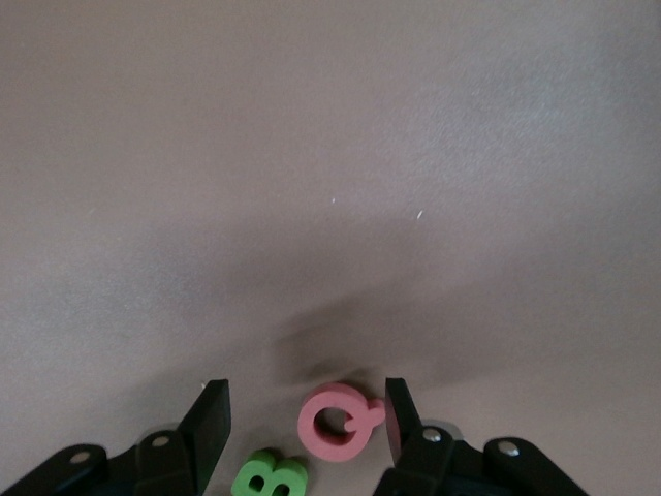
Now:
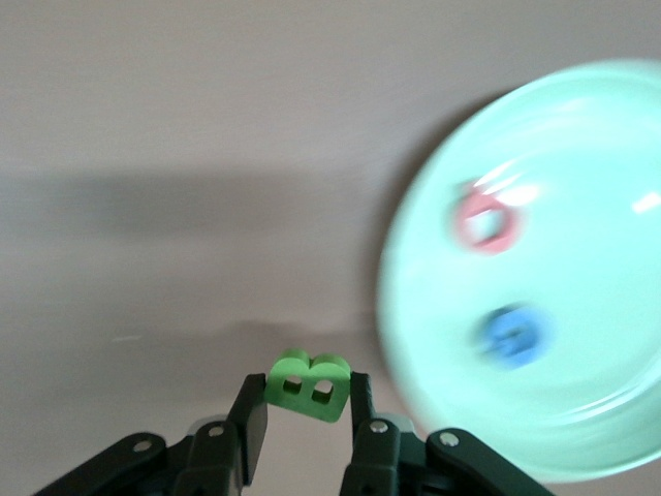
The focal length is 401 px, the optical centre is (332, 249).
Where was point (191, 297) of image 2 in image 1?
[481, 138]
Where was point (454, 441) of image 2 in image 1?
on the gripper
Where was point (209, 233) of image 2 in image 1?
[477, 57]
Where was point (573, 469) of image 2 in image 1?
out of view
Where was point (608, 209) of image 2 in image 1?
out of view
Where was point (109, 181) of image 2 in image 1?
[353, 44]
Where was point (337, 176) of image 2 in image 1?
out of view
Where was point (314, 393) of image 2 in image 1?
moved
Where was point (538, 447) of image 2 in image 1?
out of view
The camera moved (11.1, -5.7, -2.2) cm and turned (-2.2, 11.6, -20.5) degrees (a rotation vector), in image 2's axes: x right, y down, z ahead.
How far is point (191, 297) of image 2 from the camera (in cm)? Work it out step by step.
Same point in image 1: (481, 138)
Lens distortion: small
Corrected for the turn = (481, 138) rotated by (2.2, -11.6, 20.5) degrees = (426, 171)
Parallax in x = 426 - 191 = 235 px
Pixels from centre = 426 - 332 = 94 px
Depth = (focal length * move right - pixels from centre * move ahead) / parallax = (401 * 11.1 - 94 * (-2.2)) / 235 = (4451.1 - (-206.8)) / 235 = 4657.9 / 235 = 19.8 cm
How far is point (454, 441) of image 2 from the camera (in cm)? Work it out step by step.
Same point in image 1: it moves with the camera, so can't triangulate
Depth by eye ~ 10.5 cm
